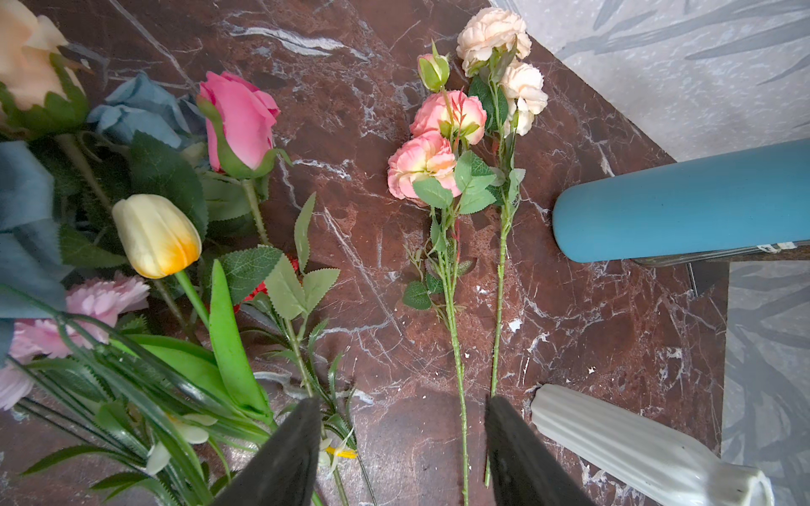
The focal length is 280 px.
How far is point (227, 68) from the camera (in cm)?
24.4
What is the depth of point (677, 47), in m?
0.391
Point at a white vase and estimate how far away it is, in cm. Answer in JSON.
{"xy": [651, 456], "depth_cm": 24.3}
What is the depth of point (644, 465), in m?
0.244
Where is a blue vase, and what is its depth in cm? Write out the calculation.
Pixel: (727, 201)
Edge pixels: (678, 162), (690, 252)
Size in pixels = √((690 - 678)² + (252 - 162)²) = 91 px
Actual size ≈ 8.4 cm
Distance = focal length × actual size / size in pixels = 280 × 8.4 / 91 = 25.8 cm
